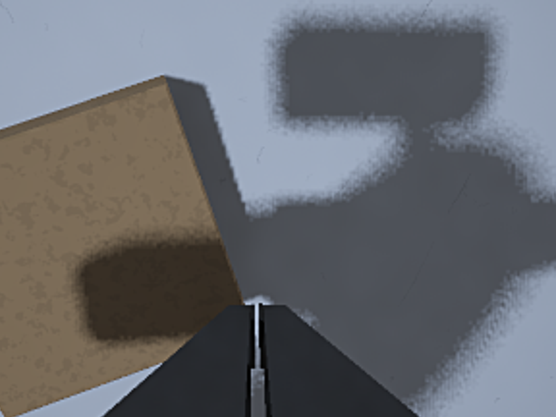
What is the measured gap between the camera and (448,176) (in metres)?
0.21

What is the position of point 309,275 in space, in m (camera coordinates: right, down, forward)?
(0.012, 0.026, 0.208)

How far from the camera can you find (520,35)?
19.9cm

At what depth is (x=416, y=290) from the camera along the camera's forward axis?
0.22m

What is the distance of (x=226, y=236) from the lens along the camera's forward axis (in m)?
0.20

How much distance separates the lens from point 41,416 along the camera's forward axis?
200 mm

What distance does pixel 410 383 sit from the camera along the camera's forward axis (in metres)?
0.24

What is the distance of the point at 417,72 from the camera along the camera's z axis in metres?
0.19

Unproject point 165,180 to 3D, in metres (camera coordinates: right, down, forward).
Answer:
(-0.031, -0.007, 0.149)

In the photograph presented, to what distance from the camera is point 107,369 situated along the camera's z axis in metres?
0.16
